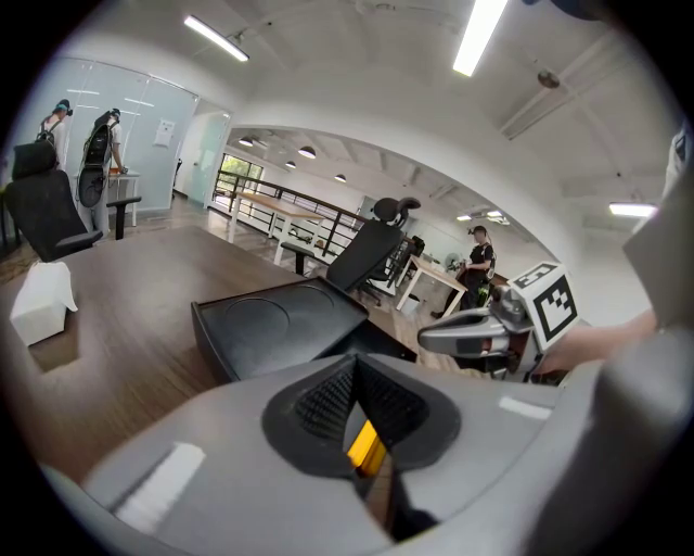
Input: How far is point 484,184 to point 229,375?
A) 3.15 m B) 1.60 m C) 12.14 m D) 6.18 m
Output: A
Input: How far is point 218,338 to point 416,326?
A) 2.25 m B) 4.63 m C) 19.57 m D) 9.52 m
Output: A
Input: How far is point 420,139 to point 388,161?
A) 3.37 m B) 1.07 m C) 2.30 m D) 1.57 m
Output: D
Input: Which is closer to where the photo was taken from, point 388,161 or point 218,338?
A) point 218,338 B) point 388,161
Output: A
